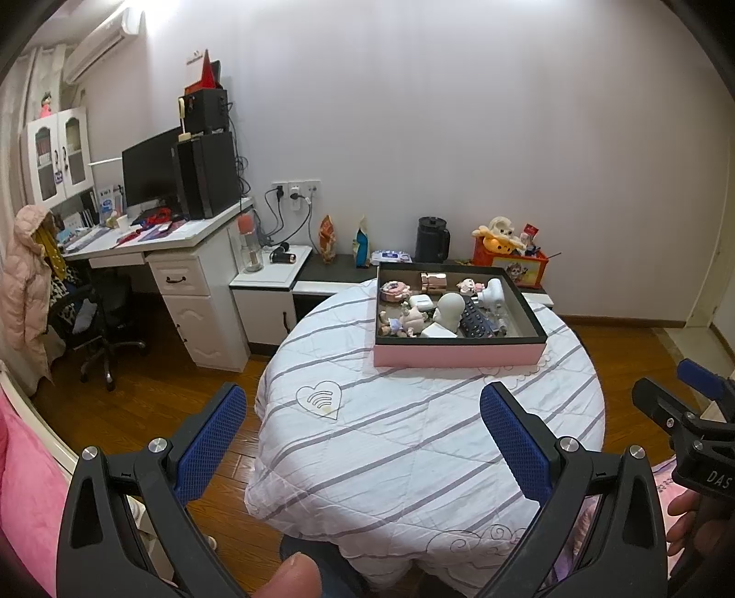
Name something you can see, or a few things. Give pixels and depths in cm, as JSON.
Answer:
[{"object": "pink round case", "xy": [394, 289], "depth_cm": 55.5}, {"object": "round worktop", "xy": [413, 460], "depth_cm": 29.9}, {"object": "white earbud case", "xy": [422, 301], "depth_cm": 52.7}, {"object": "black remote control", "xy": [473, 319], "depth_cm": 48.0}]

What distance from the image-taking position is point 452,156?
1.144 m

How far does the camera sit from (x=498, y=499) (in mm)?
239

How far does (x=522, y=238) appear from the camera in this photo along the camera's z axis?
1239mm

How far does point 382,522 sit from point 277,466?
0.153m

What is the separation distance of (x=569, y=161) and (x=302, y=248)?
150.5 centimetres

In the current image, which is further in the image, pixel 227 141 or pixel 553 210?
pixel 553 210

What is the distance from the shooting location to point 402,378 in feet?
1.342

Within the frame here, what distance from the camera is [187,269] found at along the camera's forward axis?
97.3 cm

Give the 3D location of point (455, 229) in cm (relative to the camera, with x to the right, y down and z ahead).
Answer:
(47.9, -36.8, 134.1)

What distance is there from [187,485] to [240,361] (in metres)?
1.404

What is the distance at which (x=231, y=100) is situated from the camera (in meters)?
1.047

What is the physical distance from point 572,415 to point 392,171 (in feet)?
3.968

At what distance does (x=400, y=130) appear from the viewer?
1.108 metres

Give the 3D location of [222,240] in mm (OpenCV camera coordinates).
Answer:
(-599, -266, 1105)

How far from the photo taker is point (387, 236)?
1407 millimetres

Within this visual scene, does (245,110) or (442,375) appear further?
(245,110)

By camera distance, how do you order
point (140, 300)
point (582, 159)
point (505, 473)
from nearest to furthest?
point (505, 473) < point (582, 159) < point (140, 300)
